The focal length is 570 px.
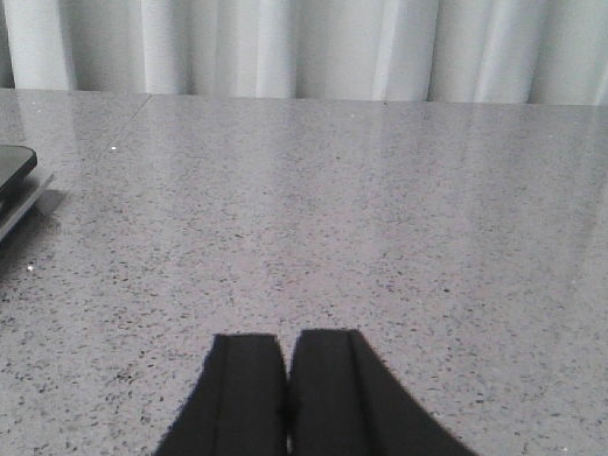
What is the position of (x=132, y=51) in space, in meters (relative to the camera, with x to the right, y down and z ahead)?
(-0.204, -0.210, 0.675)

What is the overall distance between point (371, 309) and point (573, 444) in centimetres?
10.5

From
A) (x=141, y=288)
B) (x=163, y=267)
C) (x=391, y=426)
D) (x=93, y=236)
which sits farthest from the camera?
(x=93, y=236)

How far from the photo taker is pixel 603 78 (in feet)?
2.318

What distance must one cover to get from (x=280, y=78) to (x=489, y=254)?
40.7 centimetres

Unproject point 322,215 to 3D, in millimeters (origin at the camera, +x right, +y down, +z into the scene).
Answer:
(13, -9, 394)

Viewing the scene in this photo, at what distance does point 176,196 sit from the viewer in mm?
409

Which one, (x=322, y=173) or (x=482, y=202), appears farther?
(x=322, y=173)

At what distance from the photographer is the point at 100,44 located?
670mm

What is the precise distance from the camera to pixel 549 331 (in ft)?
0.945

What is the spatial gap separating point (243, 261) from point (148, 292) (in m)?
0.059

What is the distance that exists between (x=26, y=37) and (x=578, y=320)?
24.68 inches

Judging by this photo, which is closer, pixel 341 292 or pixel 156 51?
pixel 341 292

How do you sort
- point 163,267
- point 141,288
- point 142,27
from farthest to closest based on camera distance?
point 142,27, point 163,267, point 141,288

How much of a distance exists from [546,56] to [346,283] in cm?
53.0

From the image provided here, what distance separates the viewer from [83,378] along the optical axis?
9.38 inches

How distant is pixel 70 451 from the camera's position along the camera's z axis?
0.205m

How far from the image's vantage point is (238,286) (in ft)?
1.007

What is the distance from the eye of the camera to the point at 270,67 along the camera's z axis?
676 mm

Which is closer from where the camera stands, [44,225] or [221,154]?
[44,225]

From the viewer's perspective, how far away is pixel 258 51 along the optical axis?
0.670 meters

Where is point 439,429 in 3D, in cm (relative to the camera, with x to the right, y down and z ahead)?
(1.8, 2.6, 7.7)

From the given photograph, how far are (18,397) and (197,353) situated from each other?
2.90 inches
